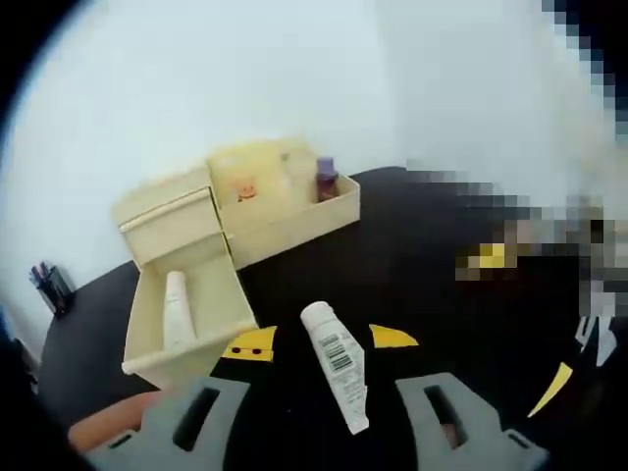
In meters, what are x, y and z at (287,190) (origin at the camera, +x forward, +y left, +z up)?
(0.348, 0.052, 0.078)

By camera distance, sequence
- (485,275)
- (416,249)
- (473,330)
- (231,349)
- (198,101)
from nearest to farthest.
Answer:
(231,349) → (473,330) → (485,275) → (416,249) → (198,101)

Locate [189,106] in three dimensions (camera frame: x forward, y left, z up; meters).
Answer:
(0.296, 0.255, 0.259)

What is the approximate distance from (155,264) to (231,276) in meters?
0.106

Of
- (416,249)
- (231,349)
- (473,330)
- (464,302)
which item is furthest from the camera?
(416,249)

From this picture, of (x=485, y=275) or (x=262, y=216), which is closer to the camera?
(x=485, y=275)

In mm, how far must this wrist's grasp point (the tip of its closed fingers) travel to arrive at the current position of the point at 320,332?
36

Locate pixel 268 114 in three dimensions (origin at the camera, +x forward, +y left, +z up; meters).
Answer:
(0.399, 0.110, 0.272)

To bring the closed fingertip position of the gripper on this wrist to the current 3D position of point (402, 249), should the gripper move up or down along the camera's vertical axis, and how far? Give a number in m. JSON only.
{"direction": "up", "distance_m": 0.032}

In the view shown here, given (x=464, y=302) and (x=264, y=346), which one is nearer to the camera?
(x=264, y=346)

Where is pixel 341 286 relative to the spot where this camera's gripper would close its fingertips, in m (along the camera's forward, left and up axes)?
(0.102, -0.030, -0.005)

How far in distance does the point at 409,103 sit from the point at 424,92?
6.8 centimetres

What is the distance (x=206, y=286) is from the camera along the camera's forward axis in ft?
0.791

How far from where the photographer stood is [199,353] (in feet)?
0.377

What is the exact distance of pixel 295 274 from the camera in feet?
0.828

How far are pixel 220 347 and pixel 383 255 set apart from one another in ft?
0.713

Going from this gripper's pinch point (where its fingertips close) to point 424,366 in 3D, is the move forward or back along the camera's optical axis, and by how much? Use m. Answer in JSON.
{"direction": "back", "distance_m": 0.065}

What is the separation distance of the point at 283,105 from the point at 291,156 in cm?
14.7

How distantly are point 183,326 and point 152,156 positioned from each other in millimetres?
338

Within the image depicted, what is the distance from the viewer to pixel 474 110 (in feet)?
1.152

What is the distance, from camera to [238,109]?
0.358 m

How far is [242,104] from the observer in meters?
0.357

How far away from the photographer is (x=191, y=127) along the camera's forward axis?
31.9 centimetres

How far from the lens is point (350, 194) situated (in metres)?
0.318

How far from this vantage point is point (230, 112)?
0.350m

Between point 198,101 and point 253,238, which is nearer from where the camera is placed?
point 253,238

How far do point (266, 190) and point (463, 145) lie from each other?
0.533 metres
